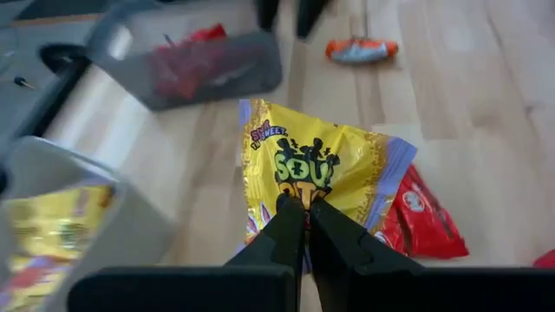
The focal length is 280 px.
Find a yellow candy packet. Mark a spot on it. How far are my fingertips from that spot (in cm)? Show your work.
Where the fingertips would meet: pixel (305, 207), depth: about 11.0 cm
Yellow candy packet: pixel (310, 157), depth: about 11.3 cm
Forward = object depth - fingertip depth = 11.3 - 11.0 = 0.3 cm
Right of the fingertips: about 0.2 cm
Down from the fingertips: about -2.0 cm
Distance = sqrt(forward^2 + right^2 + down^2) = sqrt(0.3^2 + 0.2^2 + (-2.0)^2) = 2.0 cm
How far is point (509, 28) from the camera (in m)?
0.301
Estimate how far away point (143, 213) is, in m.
0.208
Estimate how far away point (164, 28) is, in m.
0.387
